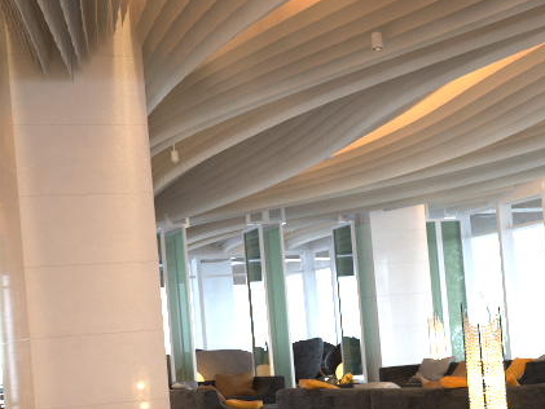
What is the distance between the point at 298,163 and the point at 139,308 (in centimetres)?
692

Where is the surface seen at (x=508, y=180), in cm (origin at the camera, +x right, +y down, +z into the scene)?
(399, -38, 2017)

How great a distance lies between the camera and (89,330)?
394 inches

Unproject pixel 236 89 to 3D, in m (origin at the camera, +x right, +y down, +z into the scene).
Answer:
(-0.38, -1.16, 11.92)

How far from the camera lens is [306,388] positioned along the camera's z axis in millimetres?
10924

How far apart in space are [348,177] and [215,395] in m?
6.51

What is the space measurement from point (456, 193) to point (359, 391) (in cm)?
1162

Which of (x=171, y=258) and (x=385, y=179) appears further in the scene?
(x=171, y=258)

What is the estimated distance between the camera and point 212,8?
9.38 meters

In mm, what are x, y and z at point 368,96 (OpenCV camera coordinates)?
(1051, -1184, 13139)

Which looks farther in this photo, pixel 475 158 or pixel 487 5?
pixel 475 158

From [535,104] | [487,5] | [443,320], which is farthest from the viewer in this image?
[443,320]

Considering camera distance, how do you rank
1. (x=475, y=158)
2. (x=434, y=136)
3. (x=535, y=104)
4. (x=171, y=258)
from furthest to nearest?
(x=171, y=258) > (x=475, y=158) > (x=434, y=136) > (x=535, y=104)

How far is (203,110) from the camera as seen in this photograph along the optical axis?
40.8 ft

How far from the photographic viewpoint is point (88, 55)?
10.2 m

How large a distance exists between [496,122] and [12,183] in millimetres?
7337

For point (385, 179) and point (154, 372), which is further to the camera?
point (385, 179)

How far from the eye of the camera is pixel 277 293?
2218 cm

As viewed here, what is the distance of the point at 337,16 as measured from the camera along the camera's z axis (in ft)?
33.9

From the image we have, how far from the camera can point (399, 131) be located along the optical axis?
660 inches

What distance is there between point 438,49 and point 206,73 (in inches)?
96.4

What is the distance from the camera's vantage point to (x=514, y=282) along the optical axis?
75.2ft

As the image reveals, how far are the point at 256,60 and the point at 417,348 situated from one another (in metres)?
12.4
